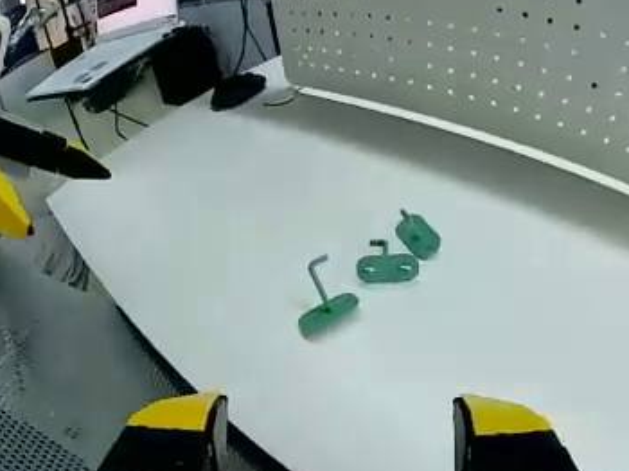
How far does the camera sit from the point at (541, 279), in metres?

roughly 0.251 m

Estimate depth: the point at (261, 162). Give it in metres.

roughly 0.422 m

Is the point at (520, 15) at a shallower depth than the point at (308, 72)?

yep

What's the distance from my viewpoint to the point at (394, 306), in metres?

roughly 0.261 m

Give the depth of the point at (624, 247) relative to the camera. Give it in metres.

roughly 0.252 m

What's the range from the camera to the point at (365, 356), in metres?

roughly 0.237 m

Distance between the point at (520, 15) and the point at (624, 247) please
Give it in metres.

roughly 0.232 m

